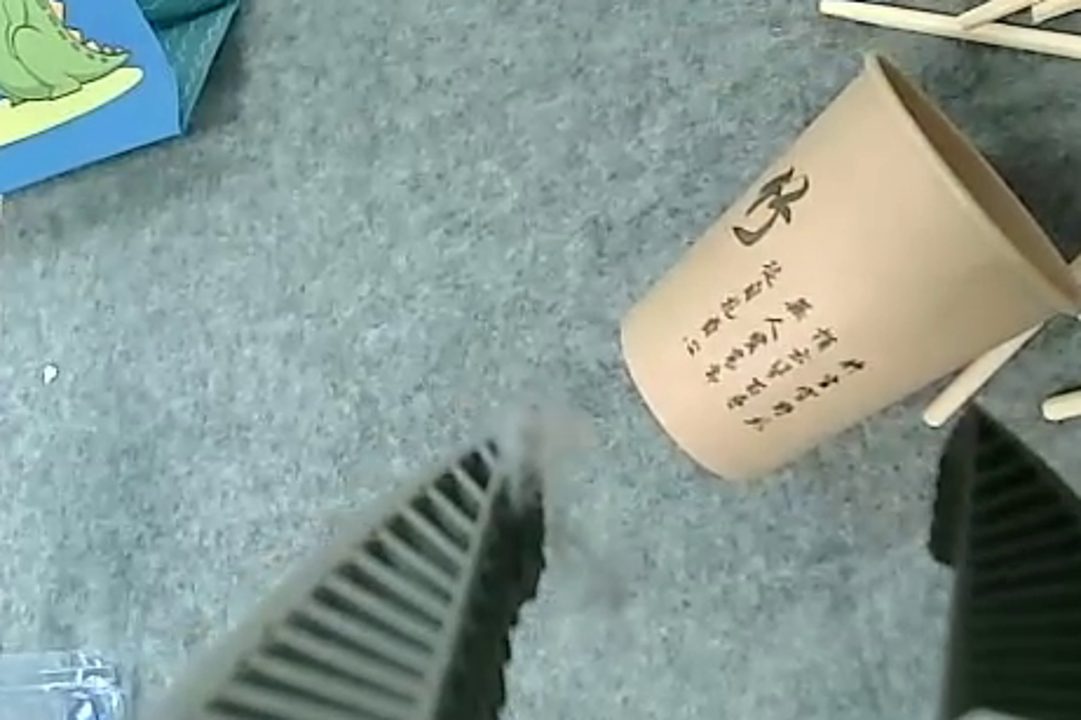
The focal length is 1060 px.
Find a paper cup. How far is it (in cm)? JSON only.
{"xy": [878, 259], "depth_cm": 21.4}
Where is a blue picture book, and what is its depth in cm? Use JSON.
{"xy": [50, 43], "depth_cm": 41.7}
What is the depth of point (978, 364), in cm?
25.7
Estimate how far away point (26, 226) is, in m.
0.485
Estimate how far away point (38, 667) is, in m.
0.371
